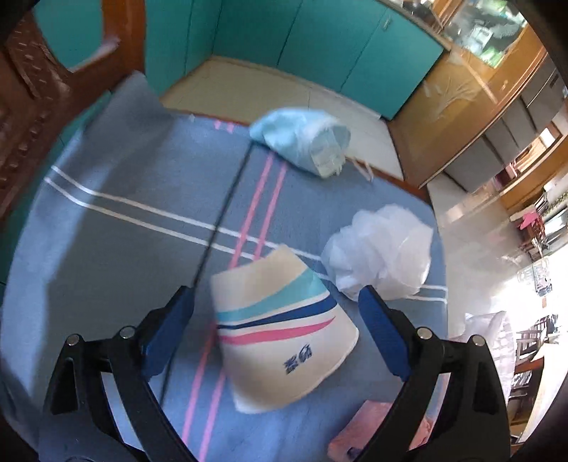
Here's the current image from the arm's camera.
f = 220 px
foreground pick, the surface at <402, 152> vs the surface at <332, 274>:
the surface at <332, 274>
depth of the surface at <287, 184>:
18.8 centimetres
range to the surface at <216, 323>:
13.1 centimetres
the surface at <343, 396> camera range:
12.4 centimetres
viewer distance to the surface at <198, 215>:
16.0 centimetres
